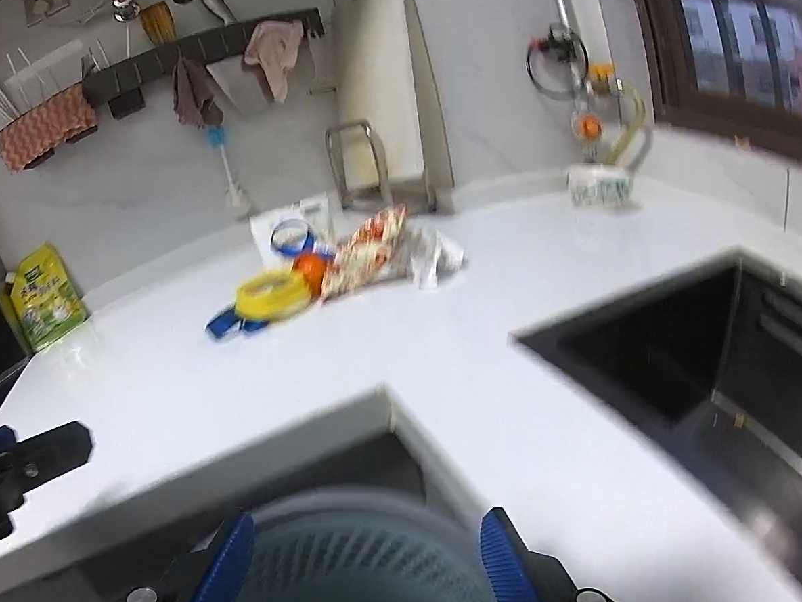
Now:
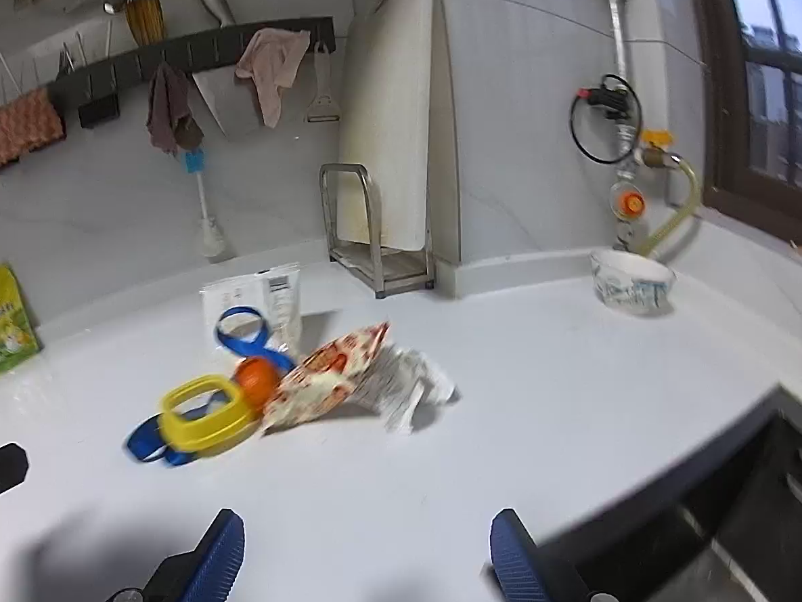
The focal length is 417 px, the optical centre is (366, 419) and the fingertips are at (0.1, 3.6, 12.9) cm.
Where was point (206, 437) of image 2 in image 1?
[276, 303]
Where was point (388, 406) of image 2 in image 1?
[417, 266]
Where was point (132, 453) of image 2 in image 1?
[212, 333]
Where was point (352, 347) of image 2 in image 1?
[385, 219]
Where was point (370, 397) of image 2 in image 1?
[403, 261]
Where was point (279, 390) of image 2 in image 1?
[333, 264]
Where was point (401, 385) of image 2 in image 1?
[425, 247]
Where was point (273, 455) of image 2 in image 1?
[332, 315]
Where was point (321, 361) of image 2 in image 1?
[363, 236]
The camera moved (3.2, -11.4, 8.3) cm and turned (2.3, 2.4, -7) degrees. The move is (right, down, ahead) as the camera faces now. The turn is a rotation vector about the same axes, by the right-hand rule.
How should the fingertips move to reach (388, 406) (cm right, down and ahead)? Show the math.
Match in image 1: (417, 266)
Lens distortion: too large to triangulate
Estimated depth ≈ 29.4 cm
Right of the camera = (x − centre x) × depth / focal length = (388 − 366) × 29.4 / 417 = 1.6 cm
Down from the camera = (y − centre y) × depth / focal length = (406 − 419) × 29.4 / 417 = -0.9 cm
Offset = (right, down, depth) − fingertips = (1.6, -0.9, 29.4) − (0.1, 3.6, 12.9) = (1.5, -4.5, 16.5) cm
Would closing now pinch that exact spot? no
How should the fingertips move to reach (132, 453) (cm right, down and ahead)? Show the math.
Match in image 1: (212, 333)
Lens distortion: too large to triangulate
Estimated depth ≈ 29.7 cm
Right of the camera ≈ -18.8 cm
Down from the camera ≈ 2.7 cm
Offset = (right, down, depth) − fingertips = (-18.8, 2.7, 29.7) − (0.1, 3.6, 12.9) = (-18.9, -0.9, 16.8) cm
Would closing now pinch that exact spot? no
